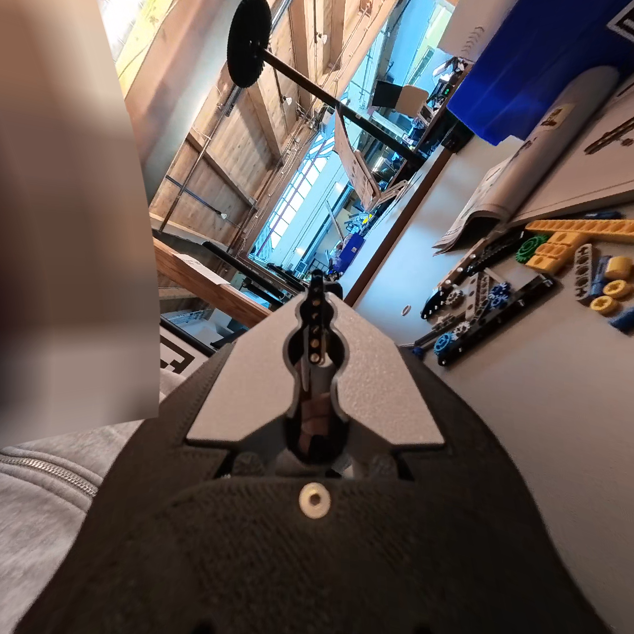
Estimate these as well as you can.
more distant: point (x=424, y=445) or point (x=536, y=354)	point (x=536, y=354)
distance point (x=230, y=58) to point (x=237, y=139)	364 cm
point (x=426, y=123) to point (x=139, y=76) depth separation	44 cm
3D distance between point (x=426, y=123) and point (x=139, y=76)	243 cm
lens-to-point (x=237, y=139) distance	458 cm
